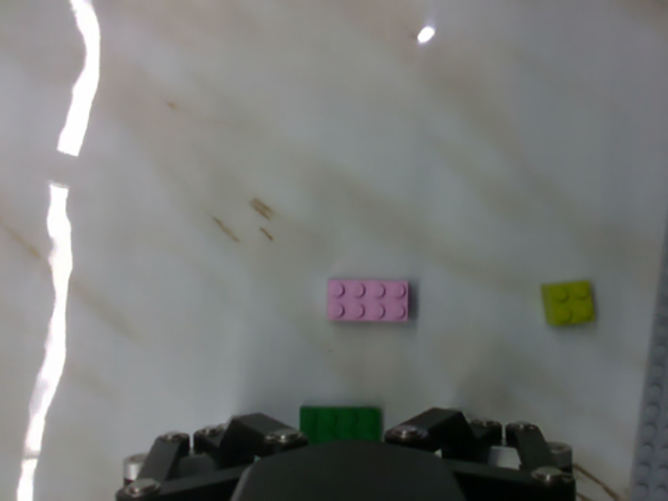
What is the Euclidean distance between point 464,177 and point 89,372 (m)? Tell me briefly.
distance from point 464,177 to point 89,372 is roughly 0.17 m
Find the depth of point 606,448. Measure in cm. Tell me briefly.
Point 606,448 has a depth from the camera of 25 cm.
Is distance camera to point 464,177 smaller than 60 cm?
Yes.
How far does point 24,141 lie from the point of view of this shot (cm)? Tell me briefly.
Point 24,141 lies at roughly 26 cm from the camera.
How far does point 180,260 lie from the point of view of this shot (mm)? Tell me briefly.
Point 180,260 sits 258 mm from the camera.
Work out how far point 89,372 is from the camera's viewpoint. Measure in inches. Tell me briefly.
The distance from the camera to point 89,372 is 10 in.
